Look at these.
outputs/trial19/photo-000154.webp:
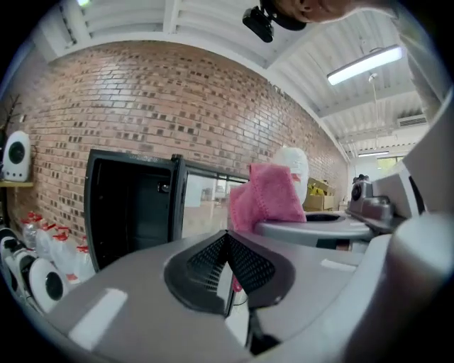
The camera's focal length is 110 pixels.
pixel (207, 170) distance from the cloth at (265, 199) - 29.0 centimetres
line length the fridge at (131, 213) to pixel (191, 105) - 87.6 centimetres
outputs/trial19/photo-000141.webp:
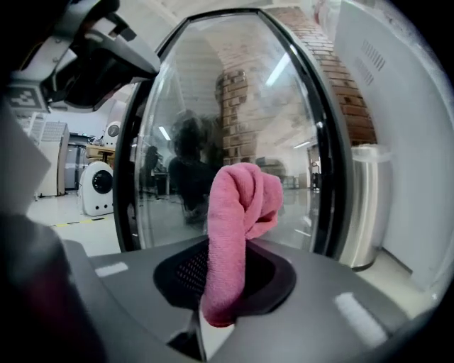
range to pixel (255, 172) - 9.9 centimetres
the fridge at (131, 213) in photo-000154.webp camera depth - 51.0 centimetres
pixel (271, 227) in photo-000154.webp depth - 8.0 centimetres
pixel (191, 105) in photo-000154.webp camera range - 72.3 centimetres
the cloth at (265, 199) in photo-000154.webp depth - 10.1 centimetres
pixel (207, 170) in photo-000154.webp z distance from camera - 36.7 centimetres
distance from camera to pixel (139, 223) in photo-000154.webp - 52.6 centimetres
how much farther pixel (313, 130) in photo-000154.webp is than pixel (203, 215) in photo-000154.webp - 115.2 centimetres
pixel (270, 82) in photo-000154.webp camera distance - 112.3 centimetres
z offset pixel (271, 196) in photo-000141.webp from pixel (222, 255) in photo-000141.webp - 2.6 centimetres
